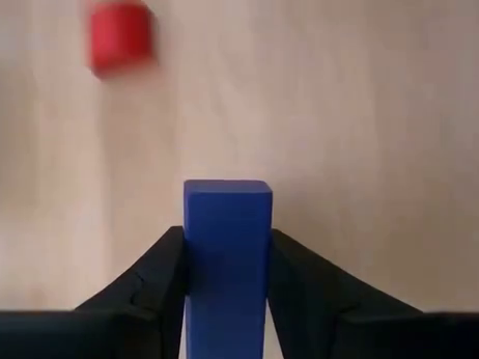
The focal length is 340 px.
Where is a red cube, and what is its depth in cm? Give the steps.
Position in the image: (119, 37)
Endpoints: (90, 40), (155, 36)
Size in pixels = √((155 − 90)² + (40 − 36)²) = 65 px
True size ≈ 3.4 cm
Depth = focal length × true size / size in pixels = 340 × 3.4 / 65 = 17.8 cm
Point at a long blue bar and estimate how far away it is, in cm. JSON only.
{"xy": [226, 271], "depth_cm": 9.3}
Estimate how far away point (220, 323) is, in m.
0.096
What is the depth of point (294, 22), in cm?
15.7
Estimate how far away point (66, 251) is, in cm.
19.4
